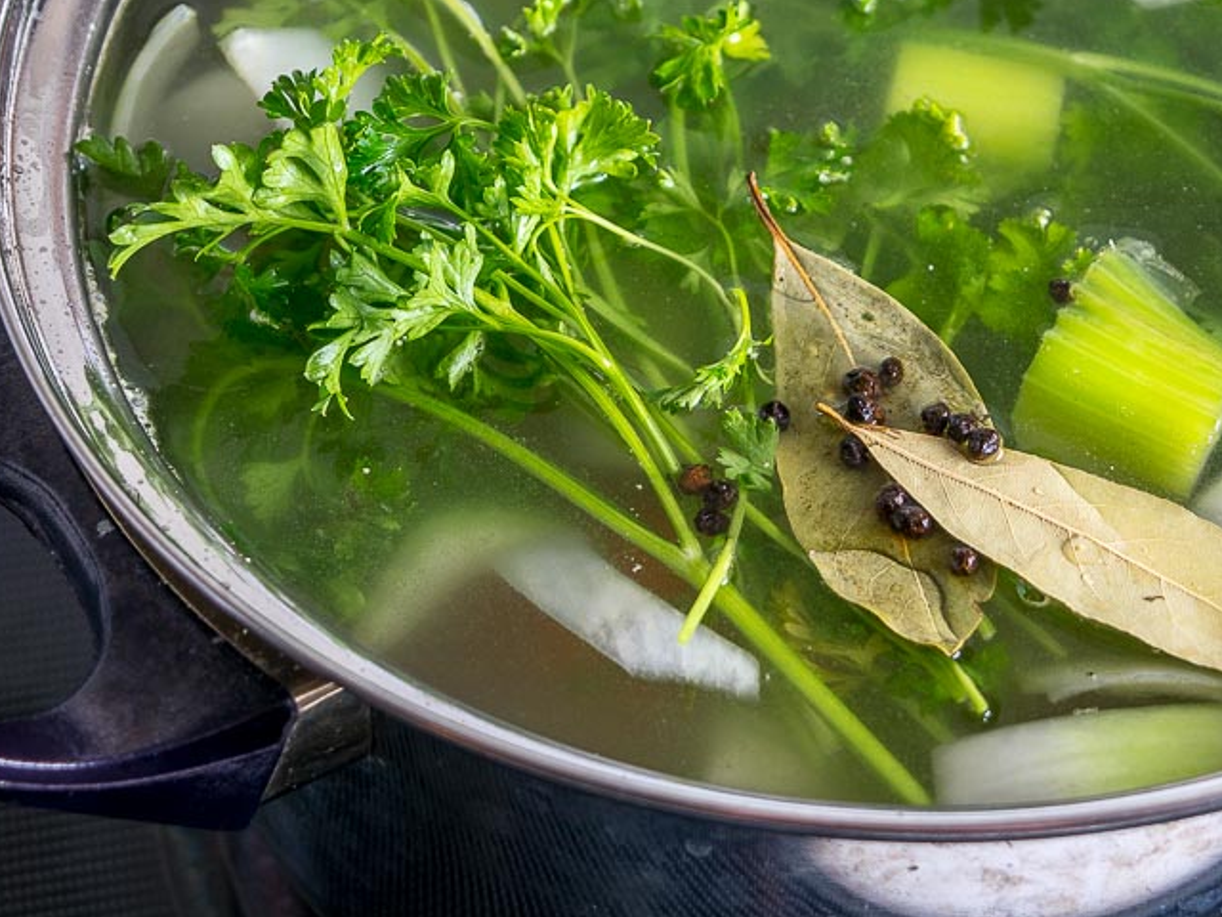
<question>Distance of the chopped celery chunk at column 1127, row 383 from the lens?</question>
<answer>38.2 centimeters, roughly.</answer>
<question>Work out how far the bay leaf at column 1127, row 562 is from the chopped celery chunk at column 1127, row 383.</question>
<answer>Approximately 3.3 centimeters.</answer>
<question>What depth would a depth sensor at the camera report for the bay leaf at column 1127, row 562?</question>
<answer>It's roughly 35.9 centimeters from the lens.</answer>
